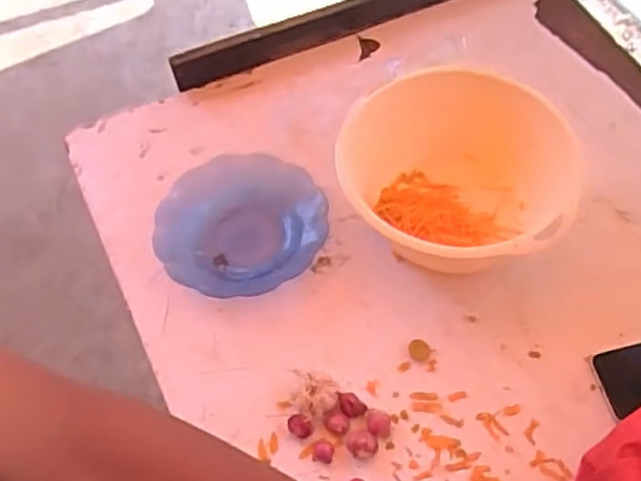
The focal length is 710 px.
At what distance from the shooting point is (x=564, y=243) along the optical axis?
76.4 centimetres

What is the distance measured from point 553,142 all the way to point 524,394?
29.3 centimetres

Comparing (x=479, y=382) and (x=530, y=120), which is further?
(x=530, y=120)

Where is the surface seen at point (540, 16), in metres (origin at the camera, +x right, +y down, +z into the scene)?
(0.306, -0.310, 0.999)

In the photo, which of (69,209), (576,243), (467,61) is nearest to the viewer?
(576,243)

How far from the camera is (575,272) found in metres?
0.747

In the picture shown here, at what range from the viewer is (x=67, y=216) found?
1888mm

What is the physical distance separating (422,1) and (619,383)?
0.605m

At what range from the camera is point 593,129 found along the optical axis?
859mm

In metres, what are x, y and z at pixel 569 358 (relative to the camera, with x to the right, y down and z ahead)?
(0.251, 0.118, 0.693)

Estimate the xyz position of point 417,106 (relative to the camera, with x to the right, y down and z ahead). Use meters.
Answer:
(0.111, -0.150, 0.816)

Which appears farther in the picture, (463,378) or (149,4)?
(149,4)

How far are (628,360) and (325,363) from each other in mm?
305

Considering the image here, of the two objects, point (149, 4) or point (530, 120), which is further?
point (149, 4)

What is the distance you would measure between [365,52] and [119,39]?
155.8 centimetres

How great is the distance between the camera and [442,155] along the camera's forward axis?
2.759ft

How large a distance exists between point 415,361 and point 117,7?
203.2 centimetres

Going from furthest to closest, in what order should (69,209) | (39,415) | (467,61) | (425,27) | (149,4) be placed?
(149,4) → (69,209) → (425,27) → (467,61) → (39,415)

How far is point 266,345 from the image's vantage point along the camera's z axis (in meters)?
0.740

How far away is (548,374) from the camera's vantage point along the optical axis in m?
0.688

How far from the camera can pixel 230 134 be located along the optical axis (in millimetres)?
907

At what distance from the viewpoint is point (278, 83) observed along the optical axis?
3.134 ft

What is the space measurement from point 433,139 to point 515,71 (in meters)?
0.144
